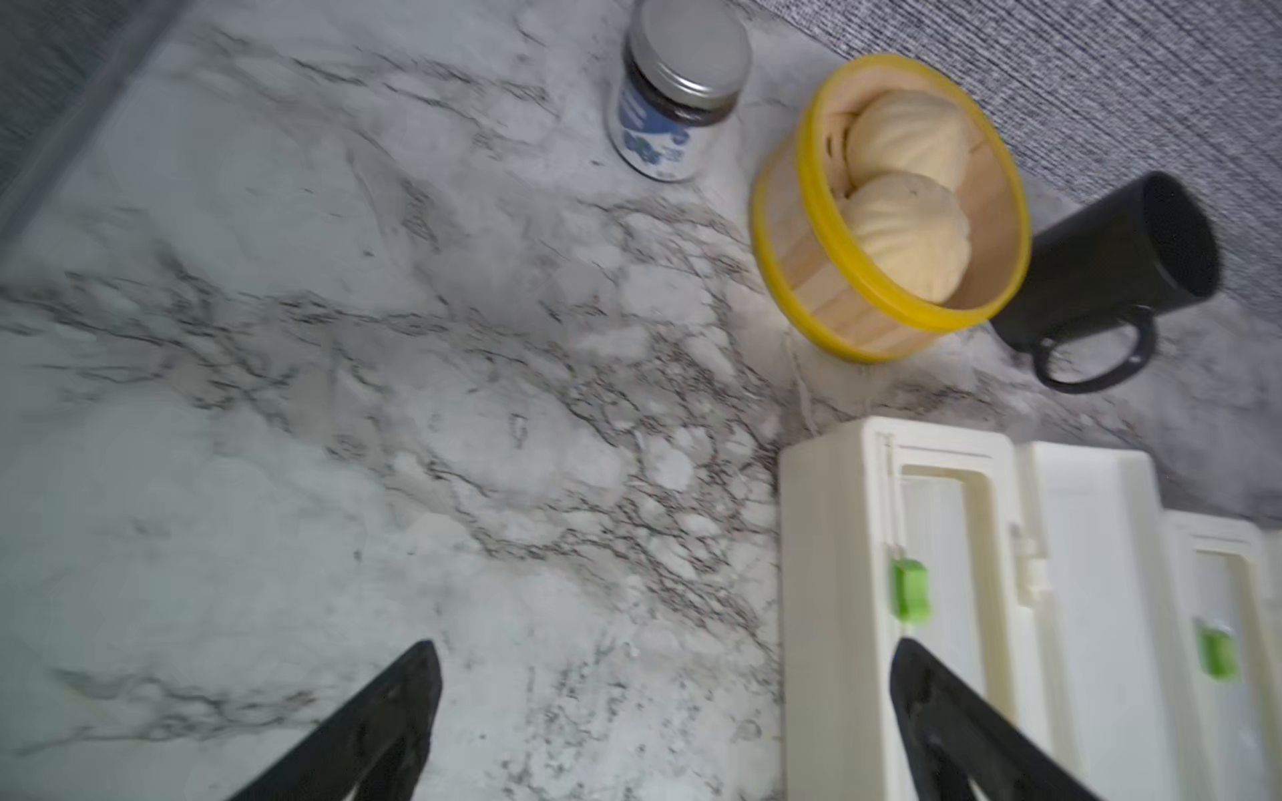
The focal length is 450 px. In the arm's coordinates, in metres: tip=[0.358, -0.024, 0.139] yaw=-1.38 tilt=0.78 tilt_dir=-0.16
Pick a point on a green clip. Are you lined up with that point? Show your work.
Green clip: at (910, 577)
Going straight down, the gripper lands at: (570, 589)
Offset right in the picture ≈ 0.126 m
Offset up in the picture ≈ 0.008 m
Picture right, in the arm's axes = (cos(yaw), sin(yaw)) = (cos(-1.38), sin(-1.38)) = (0.190, -0.982)
Picture up, in the arm's axes = (-sin(yaw), cos(yaw)) = (0.982, 0.190)
Move = offset right · picture right + offset up · picture up = 0.126 · (0.190, -0.982) + 0.008 · (0.982, 0.190) = (0.032, -0.122) m
New position = tip + move = (0.358, -0.024) + (0.032, -0.122) = (0.390, -0.146) m
Distance to move = √(0.032² + (-0.122)²) = 0.126 m
Lined up (within 0.02 m)? 0.126 ≥ 0.02, so no
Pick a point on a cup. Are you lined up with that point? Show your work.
Cup: at (1124, 262)
Going straight down, the gripper lands at: (570, 589)
Offset right in the picture ≈ 0.305 m
Offset up in the picture ≈ 0.168 m
Picture right, in the arm's axes = (cos(yaw), sin(yaw)) = (cos(-1.38), sin(-1.38)) = (0.190, -0.982)
Picture up, in the arm's axes = (-sin(yaw), cos(yaw)) = (0.982, 0.190)
Move = offset right · picture right + offset up · picture up = 0.305 · (0.190, -0.982) + 0.168 · (0.982, 0.190) = (0.223, -0.268) m
New position = tip + move = (0.358, -0.024) + (0.223, -0.268) = (0.581, -0.292) m
Distance to move = √(0.223² + (-0.268)²) = 0.349 m
Lined up (within 0.02 m)? 0.349 ≥ 0.02, so no
